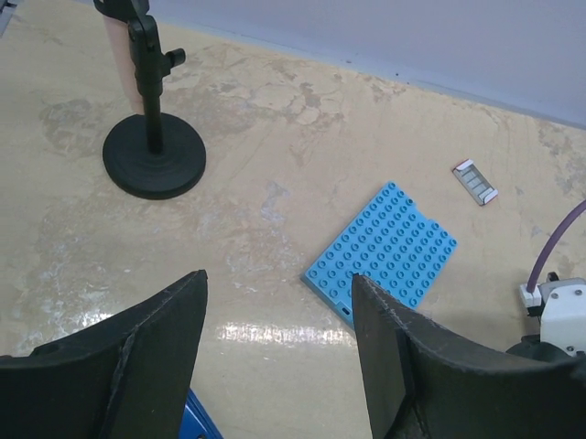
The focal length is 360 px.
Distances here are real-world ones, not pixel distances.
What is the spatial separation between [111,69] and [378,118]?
0.384m

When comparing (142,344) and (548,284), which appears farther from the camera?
(548,284)

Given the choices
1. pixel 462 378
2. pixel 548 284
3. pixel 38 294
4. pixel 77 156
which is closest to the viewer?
pixel 462 378

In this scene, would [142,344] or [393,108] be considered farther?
[393,108]

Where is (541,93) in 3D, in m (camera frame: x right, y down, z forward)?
(0.460, -0.244, 0.668)

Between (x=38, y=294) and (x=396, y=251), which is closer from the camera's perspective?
(x=38, y=294)

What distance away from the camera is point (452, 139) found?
59.1 centimetres

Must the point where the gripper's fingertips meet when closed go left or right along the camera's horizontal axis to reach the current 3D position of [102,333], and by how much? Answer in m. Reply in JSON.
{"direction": "left", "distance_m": 0.038}

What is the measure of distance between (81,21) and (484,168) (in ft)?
2.087

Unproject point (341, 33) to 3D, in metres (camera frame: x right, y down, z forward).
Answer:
(0.067, -0.299, 0.559)

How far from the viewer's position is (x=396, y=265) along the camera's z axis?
44.1 centimetres

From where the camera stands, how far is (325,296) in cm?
40.3

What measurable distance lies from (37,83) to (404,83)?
53.3 cm

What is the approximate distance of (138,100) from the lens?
0.338m

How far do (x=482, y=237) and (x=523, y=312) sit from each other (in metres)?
0.116

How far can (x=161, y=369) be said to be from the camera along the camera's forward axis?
9.6cm

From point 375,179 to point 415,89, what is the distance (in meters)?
0.219

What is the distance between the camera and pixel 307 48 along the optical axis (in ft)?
1.891

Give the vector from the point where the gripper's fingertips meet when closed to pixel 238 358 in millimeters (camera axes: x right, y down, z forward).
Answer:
(-54, 115, 218)

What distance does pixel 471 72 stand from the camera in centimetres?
62.5

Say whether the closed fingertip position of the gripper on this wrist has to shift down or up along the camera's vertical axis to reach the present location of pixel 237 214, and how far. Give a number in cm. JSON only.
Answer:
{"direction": "up", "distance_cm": 3.4}

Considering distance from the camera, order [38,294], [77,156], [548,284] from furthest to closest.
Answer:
1. [77,156]
2. [548,284]
3. [38,294]

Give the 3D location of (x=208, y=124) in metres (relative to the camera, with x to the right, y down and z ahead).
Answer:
(-0.118, -0.128, 0.466)

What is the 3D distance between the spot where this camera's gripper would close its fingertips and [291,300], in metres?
0.266

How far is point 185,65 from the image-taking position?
49.4cm

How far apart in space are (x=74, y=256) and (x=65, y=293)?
0.037m

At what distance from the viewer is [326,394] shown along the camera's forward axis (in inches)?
14.83
